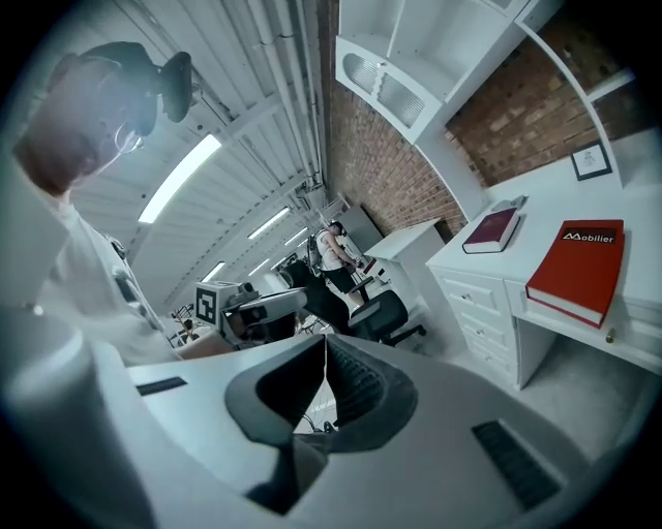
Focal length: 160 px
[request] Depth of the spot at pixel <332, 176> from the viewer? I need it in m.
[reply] 2.88 meters
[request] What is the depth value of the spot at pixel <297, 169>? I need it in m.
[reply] 2.85 meters
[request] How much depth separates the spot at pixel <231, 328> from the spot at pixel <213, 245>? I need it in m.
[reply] 2.88 meters
